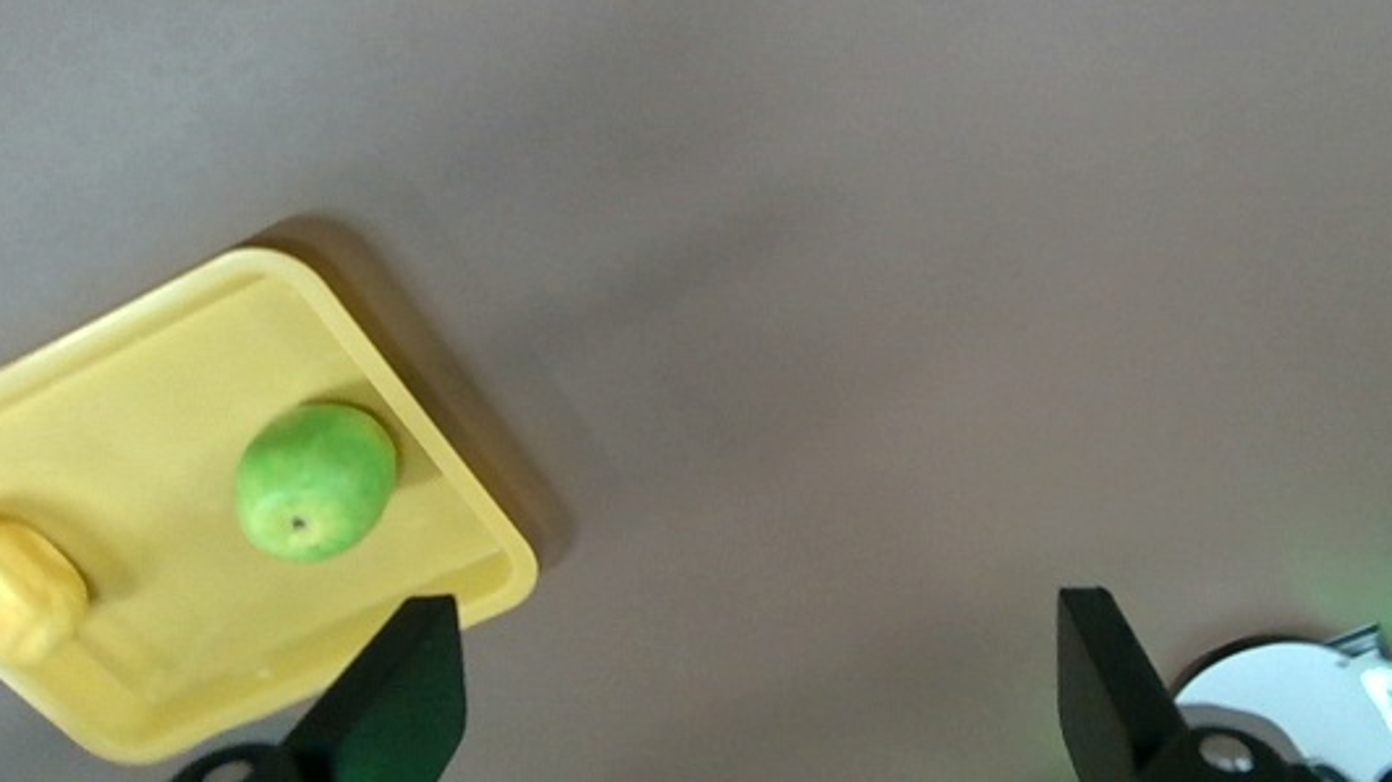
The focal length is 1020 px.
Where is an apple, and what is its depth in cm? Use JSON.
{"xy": [317, 474], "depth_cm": 52.3}
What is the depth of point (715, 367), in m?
0.583
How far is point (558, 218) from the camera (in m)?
0.540
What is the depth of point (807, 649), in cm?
67.6
